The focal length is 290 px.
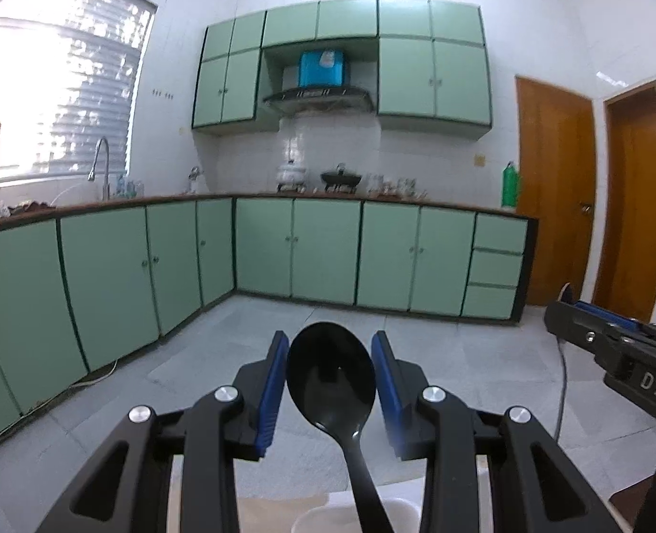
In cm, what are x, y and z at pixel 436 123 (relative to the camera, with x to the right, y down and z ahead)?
(74.5, -98.5, 174.1)

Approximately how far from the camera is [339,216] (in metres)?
1.861

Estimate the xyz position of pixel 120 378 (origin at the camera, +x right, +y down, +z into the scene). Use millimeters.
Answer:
(-949, 508, 1020)

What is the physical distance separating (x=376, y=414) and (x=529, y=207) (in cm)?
205.5

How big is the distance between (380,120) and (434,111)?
1.340 feet

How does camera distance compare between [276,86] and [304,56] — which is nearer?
[304,56]

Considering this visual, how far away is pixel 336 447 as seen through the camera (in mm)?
840

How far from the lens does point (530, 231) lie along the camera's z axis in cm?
153.6

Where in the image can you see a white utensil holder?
(304, 528)

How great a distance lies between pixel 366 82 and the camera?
2079mm

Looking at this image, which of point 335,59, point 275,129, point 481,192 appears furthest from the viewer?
point 275,129

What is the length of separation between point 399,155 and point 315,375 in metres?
2.322

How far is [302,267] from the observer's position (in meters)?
2.019

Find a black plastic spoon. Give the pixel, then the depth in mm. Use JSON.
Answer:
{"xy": [329, 375], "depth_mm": 120}

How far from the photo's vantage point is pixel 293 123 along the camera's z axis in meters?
2.320

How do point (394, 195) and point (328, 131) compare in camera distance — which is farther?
point (328, 131)

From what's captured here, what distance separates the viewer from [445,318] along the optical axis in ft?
6.148

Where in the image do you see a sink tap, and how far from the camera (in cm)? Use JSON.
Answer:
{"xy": [106, 185], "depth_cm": 129.5}

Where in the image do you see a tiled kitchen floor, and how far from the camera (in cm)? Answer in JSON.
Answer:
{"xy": [447, 362], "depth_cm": 136.3}

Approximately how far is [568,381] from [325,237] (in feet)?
5.686

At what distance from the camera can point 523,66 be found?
165.1cm
